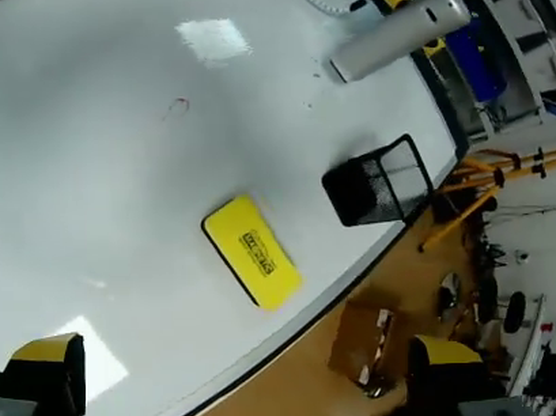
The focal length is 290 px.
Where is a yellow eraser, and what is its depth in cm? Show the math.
Pixel: (237, 230)
Edges: (222, 206), (284, 300)
Size in the image = sqrt((284 - 222)^2 + (300 - 206)^2) = 113 px
True size: about 11.1 cm
Depth = focal length * true size / size in the image = 290 * 11.1 / 113 = 28.5 cm
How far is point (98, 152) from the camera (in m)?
0.247
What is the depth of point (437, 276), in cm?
161.9
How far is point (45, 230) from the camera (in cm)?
22.0
